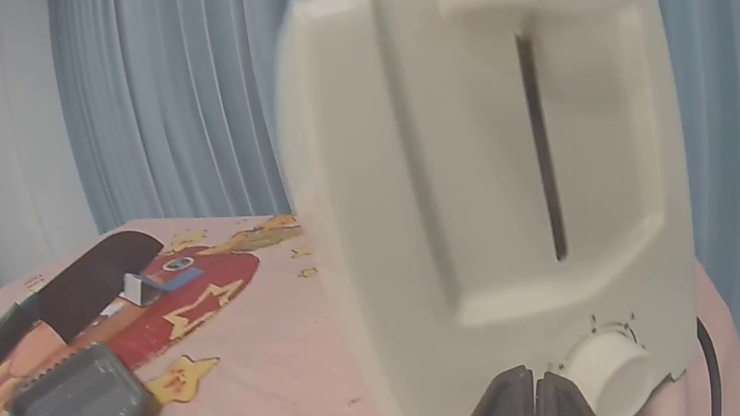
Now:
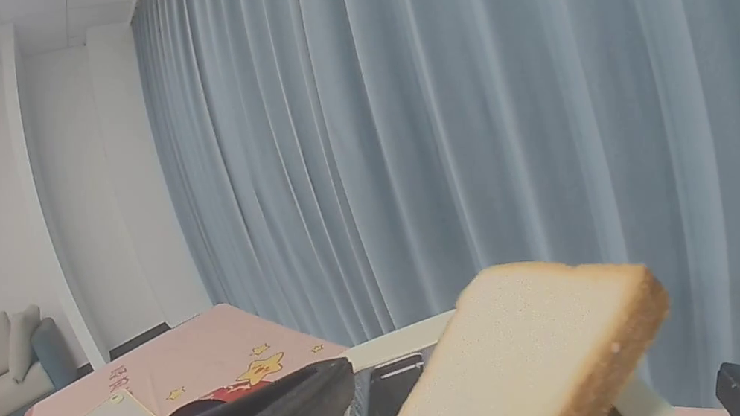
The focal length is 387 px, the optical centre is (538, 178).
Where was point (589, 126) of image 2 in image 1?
hidden
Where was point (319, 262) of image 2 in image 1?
[228, 200]
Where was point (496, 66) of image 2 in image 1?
out of view
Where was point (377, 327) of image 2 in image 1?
hidden
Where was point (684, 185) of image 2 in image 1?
hidden
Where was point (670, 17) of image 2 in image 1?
out of view
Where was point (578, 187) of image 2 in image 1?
hidden
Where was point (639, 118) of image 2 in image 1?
hidden
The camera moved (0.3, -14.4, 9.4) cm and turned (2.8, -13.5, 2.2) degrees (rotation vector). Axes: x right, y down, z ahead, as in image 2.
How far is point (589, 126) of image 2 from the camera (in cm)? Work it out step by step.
In image 1: hidden, so can't triangulate
Depth ≈ 73.2 cm
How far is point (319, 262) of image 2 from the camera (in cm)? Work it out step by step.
In image 1: (228, 200)
Lens distortion: too large to triangulate
Depth ≈ 142.2 cm
